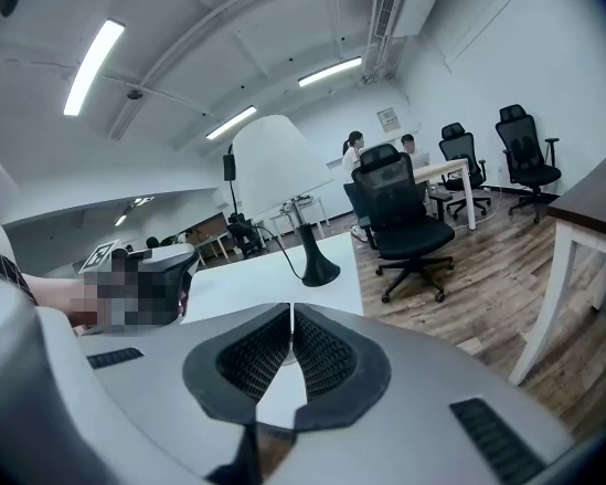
nearest pick (pixel (379,218), pixel (299,87)): pixel (379,218)
distance from camera to pixel (138,191): 2.3 m
pixel (396,97) depth (from camera): 3.0 m
sensor-to-pixel (151,288) distance: 0.2 m
pixel (189,190) distance from lens: 3.6 m
